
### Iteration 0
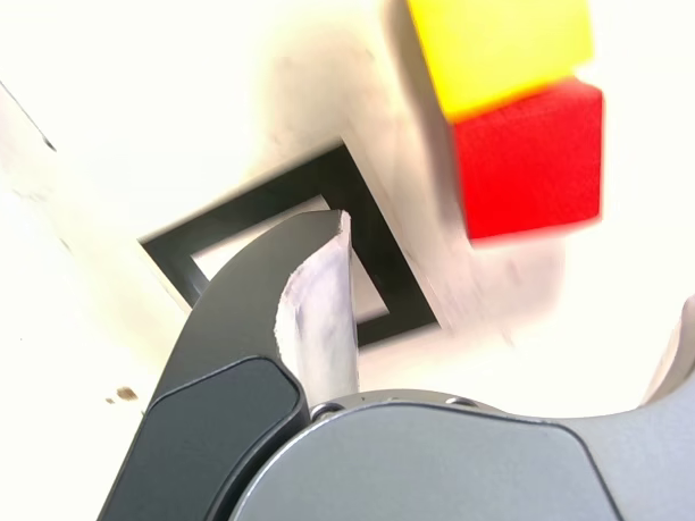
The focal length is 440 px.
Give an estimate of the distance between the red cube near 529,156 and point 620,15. 2.4 inches
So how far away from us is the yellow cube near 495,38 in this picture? 4.4 inches
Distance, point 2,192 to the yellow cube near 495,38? 8.3 inches

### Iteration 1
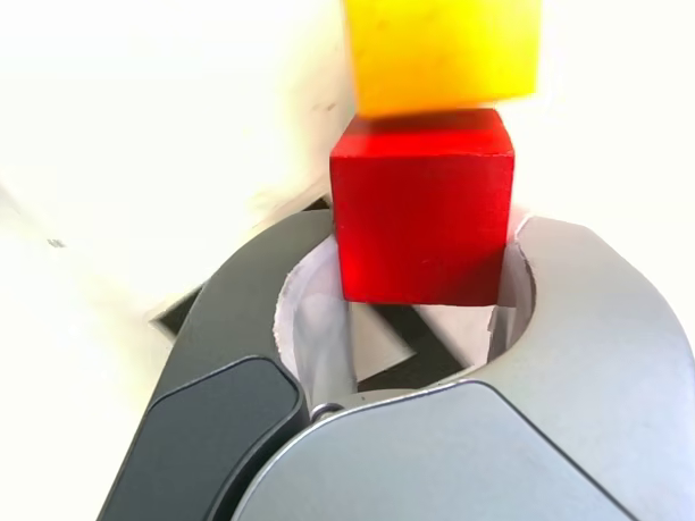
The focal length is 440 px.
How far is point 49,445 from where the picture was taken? 10.6 inches
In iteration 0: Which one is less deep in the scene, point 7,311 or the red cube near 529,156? The red cube near 529,156
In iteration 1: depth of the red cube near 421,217 3.7 inches
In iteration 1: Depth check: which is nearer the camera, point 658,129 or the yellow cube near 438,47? The yellow cube near 438,47
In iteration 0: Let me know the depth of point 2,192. 7.7 inches
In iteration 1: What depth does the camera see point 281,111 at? 5.7 inches
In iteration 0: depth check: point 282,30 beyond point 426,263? Nope
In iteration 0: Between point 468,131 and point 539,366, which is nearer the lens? Point 468,131
